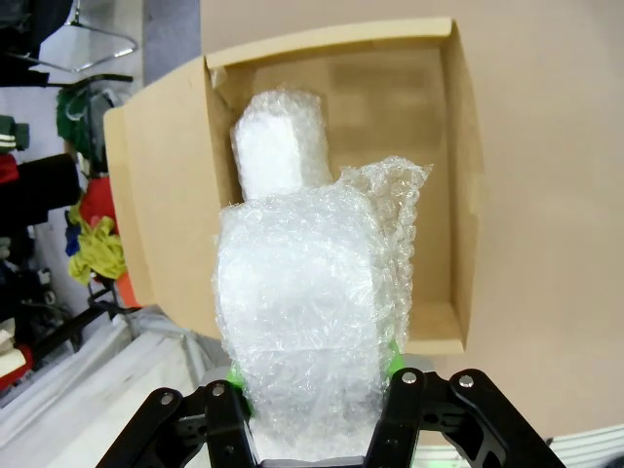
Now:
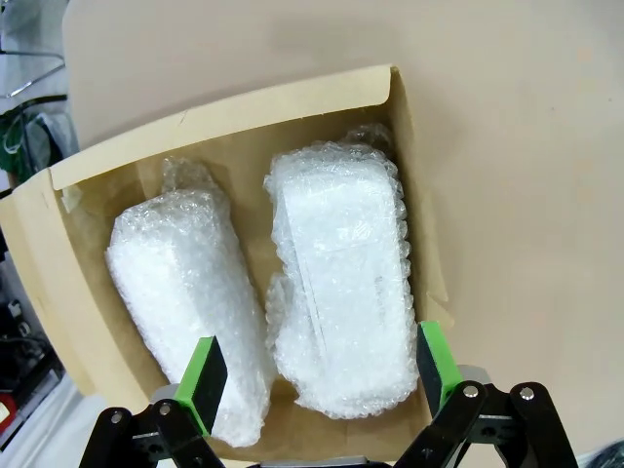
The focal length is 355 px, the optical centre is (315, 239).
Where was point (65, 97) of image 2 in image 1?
[131, 78]
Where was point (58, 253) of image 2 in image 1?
[187, 125]
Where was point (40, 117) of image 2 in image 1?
[106, 92]
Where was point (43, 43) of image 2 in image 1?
[115, 24]
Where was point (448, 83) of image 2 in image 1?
[487, 54]
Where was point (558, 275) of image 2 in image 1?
[571, 213]
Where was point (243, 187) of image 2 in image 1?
[336, 111]
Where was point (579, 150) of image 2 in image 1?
[583, 113]
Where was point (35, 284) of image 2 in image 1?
[124, 184]
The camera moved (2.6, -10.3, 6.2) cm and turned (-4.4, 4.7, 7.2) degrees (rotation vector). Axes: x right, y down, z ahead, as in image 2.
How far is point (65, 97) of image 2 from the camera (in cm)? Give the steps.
In image 1: (131, 78)
Lens distortion: too large to triangulate
Estimated depth ≈ 108.7 cm
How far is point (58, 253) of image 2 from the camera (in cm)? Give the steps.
In image 1: (187, 125)
Lens distortion: too large to triangulate
Estimated depth ≈ 18.1 cm
